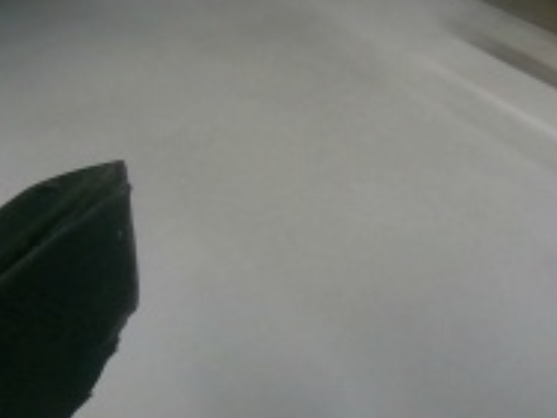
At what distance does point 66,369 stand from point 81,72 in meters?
0.21

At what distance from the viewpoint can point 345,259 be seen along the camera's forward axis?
0.19 metres

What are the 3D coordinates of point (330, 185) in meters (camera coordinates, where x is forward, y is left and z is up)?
(0.208, -0.017, 0.008)

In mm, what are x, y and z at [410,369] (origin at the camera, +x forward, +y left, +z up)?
(160, -33, -39)

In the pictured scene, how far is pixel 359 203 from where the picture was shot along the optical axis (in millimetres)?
200

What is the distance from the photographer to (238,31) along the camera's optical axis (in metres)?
0.28

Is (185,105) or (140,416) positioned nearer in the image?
(140,416)

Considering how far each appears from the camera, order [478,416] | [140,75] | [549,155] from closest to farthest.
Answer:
[478,416], [549,155], [140,75]

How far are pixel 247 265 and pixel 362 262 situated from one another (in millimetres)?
33

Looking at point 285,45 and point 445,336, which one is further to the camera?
point 285,45

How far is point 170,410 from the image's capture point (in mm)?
165

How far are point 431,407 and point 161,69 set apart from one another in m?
0.17

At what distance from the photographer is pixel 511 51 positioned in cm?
24.4

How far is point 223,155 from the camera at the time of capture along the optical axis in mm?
225

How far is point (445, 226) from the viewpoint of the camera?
0.19 metres

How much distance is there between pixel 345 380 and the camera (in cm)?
16.1

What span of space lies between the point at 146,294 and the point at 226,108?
3.27 inches

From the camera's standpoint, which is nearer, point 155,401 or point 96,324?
point 96,324

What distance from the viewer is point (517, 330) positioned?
0.531ft

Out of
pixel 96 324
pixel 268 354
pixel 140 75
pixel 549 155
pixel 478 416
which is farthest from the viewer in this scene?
pixel 140 75

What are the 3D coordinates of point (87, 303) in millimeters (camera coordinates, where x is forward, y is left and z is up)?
(85, 23, -11)

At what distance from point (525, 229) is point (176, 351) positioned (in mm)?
103

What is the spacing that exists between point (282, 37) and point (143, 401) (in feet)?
0.53
